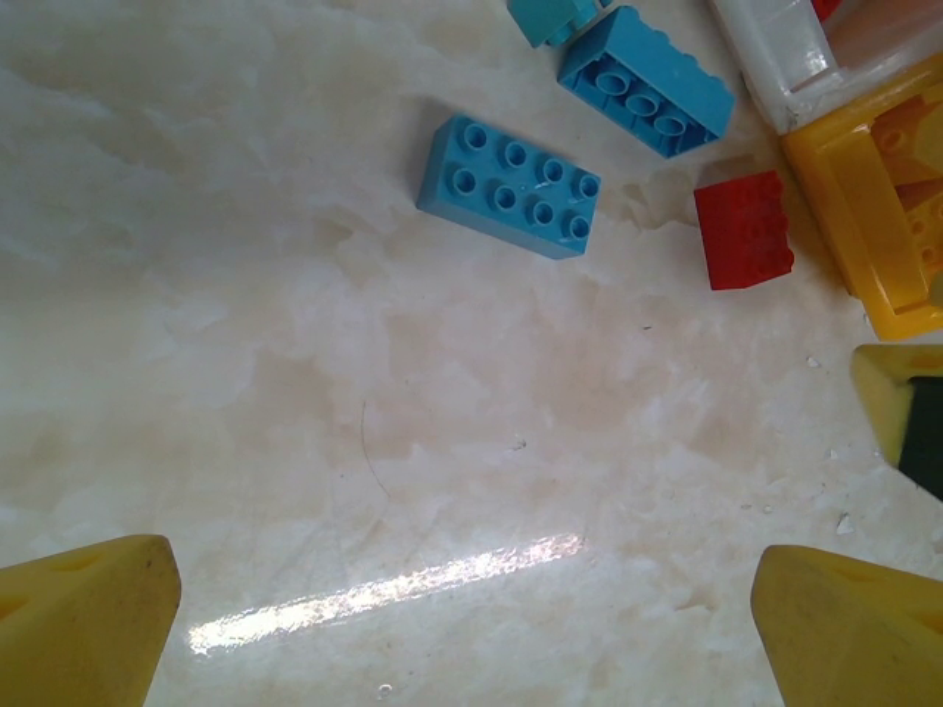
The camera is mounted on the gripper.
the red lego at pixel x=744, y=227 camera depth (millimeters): 252
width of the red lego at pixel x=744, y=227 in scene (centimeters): 3.7
